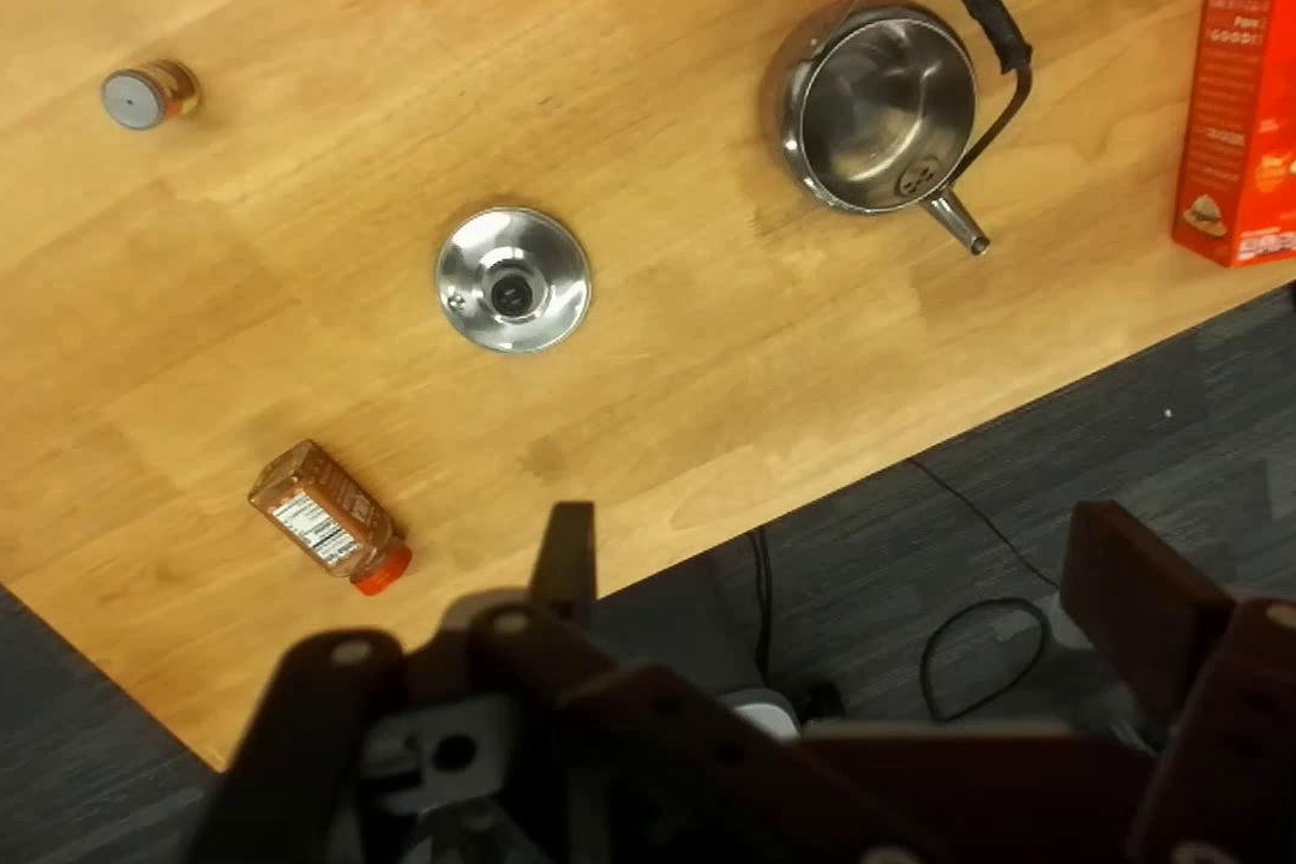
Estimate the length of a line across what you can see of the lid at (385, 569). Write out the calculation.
Physical span ~ 4.3 cm
Opposite edges: (362, 592), (409, 547)
Span in pixels = sqrt((409 - 362)**2 + (592 - 547)**2) = 65 px
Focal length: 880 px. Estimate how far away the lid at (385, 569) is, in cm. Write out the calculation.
Distance from the camera = focal length * physical span / span in pixels = 880 * 4.3 / 65 = 58.2 cm
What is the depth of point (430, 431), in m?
0.600
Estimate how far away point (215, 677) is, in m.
0.678
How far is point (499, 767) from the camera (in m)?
0.114
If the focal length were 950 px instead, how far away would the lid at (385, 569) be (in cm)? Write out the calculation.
Distance from the camera = focal length * physical span / span in pixels = 950 * 4.3 / 65 = 62.8 cm
